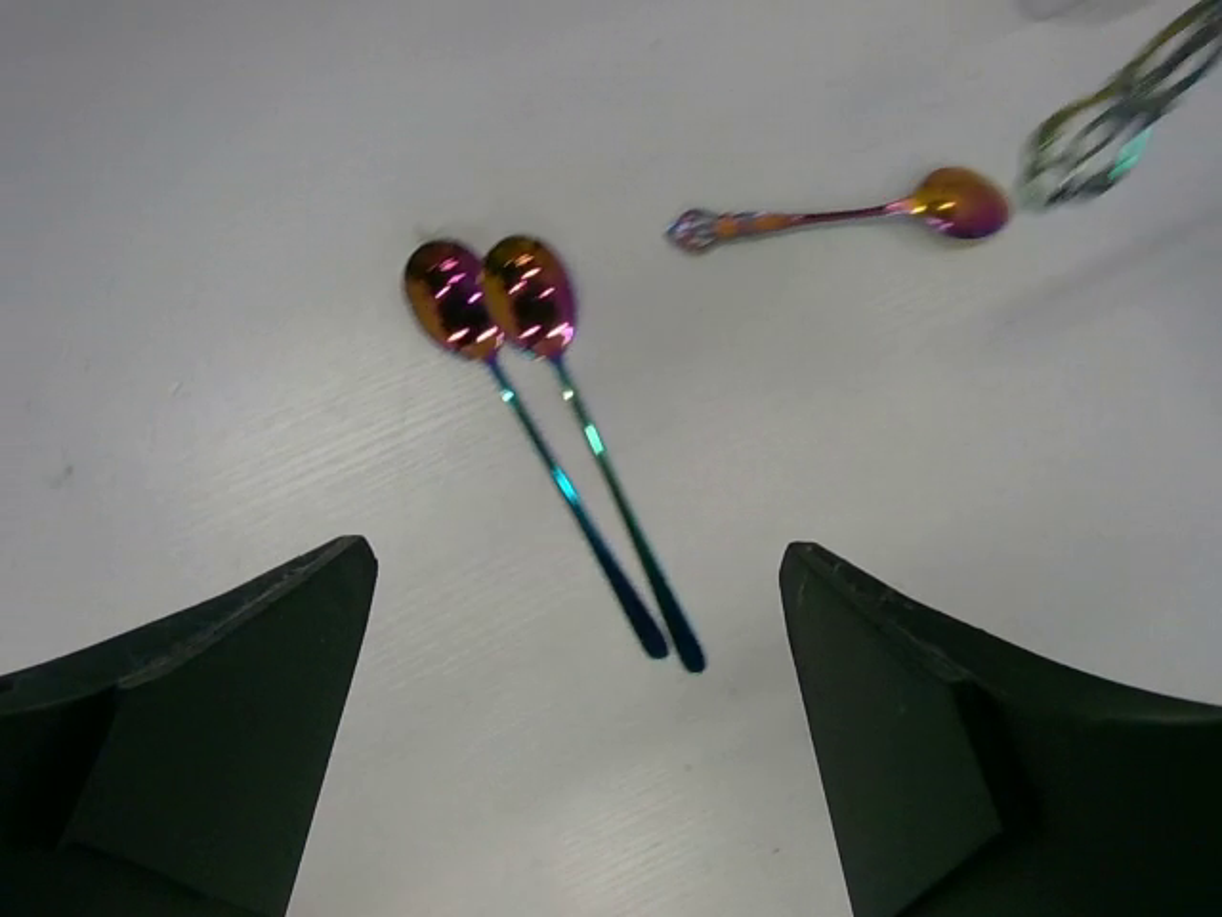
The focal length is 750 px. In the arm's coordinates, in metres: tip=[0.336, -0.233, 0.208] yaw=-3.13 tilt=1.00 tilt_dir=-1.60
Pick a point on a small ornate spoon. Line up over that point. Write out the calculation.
Small ornate spoon: at (957, 201)
Spot straight below the gripper: (564, 554)
Offset right in the picture ≈ 0.178 m
Offset up in the picture ≈ 0.160 m
Picture right, in the arm's axes = (cos(yaw), sin(yaw)) = (cos(-3.13), sin(-3.13)) = (-1.000, -0.012)
Picture up, in the arm's axes = (-sin(yaw), cos(yaw)) = (0.012, -1.000)
Move = offset right × picture right + offset up × picture up = 0.178 × (-1.000, -0.012) + 0.160 × (0.012, -1.000) = (-0.176, -0.162) m
Goal = tip + move = (0.336, -0.233) + (-0.176, -0.162) = (0.160, -0.395) m
Length of the move = √((-0.176)² + (-0.162)²) = 0.239 m
Lined up before moving (within 0.02 m)? 0.239 ≥ 0.02, so no
